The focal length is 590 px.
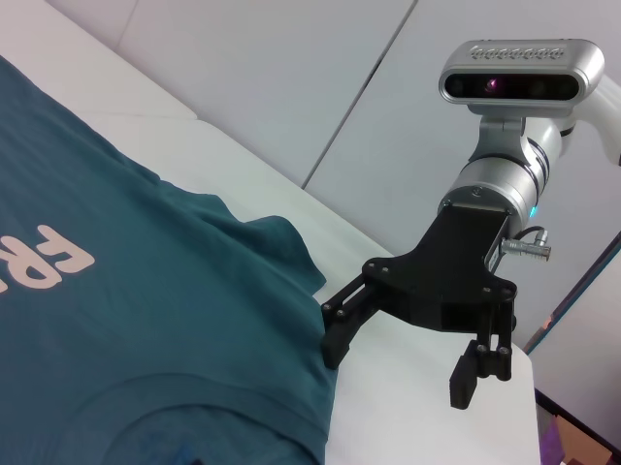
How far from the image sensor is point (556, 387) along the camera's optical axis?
8.792 ft

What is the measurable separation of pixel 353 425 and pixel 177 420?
0.485ft

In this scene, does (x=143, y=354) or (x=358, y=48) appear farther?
(x=358, y=48)

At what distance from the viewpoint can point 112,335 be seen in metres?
0.365

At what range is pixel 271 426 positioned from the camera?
1.212 ft

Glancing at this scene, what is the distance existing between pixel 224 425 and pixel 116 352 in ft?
0.254

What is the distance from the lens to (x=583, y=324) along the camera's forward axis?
256.5 centimetres

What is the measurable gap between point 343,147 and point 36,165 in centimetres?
47.5

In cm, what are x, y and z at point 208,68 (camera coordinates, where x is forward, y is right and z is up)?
(91.7, -14.8, 26.1)

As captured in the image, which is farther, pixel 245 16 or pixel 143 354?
pixel 245 16

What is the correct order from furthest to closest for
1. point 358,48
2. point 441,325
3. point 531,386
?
point 358,48, point 531,386, point 441,325

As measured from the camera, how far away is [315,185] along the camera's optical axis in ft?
2.927

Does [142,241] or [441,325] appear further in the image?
[142,241]

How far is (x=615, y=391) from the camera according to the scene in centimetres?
253.1

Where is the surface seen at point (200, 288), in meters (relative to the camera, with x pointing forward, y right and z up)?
(0.471, -0.082, -0.041)

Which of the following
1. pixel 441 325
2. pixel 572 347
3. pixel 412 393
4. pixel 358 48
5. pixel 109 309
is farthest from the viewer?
pixel 572 347

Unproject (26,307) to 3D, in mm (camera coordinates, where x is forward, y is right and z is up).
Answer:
(344, -160, -41)

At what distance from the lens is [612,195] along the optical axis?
0.769 metres

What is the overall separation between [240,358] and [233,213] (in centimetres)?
25.8

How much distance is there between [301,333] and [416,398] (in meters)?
0.124

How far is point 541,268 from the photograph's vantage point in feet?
2.673

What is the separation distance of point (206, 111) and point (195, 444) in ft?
2.266

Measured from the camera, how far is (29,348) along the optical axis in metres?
0.319
